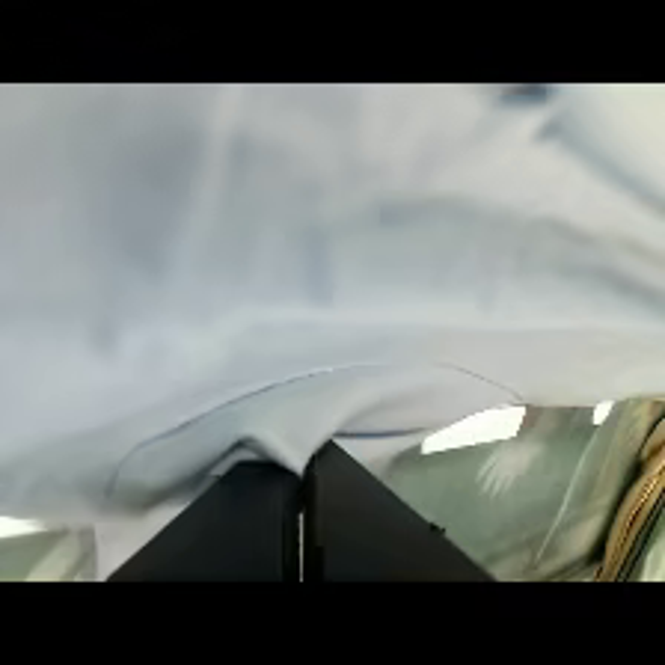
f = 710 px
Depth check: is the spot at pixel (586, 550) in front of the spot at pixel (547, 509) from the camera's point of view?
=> no
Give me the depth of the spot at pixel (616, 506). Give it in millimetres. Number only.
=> 775
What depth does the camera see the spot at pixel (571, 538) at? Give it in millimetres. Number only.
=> 701
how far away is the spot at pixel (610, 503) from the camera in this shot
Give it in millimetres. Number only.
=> 752
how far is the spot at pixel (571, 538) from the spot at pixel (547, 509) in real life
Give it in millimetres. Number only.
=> 110
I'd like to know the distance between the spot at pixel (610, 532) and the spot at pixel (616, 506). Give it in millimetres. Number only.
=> 40
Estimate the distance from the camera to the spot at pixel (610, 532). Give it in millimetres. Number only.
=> 795
